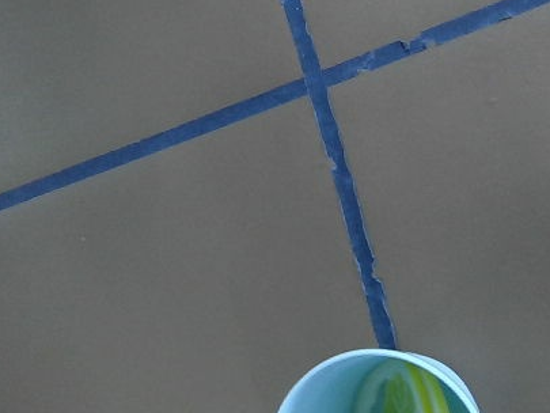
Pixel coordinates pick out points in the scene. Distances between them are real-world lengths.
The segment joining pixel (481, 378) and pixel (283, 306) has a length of 4 inches.
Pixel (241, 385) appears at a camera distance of 13 inches.
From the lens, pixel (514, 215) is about 11 inches away.
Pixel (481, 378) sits 11 inches from the camera.
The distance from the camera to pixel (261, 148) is 13 inches.
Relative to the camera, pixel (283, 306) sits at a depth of 12 inches.
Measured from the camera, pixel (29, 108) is 15 inches away.
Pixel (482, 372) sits 11 inches from the camera.
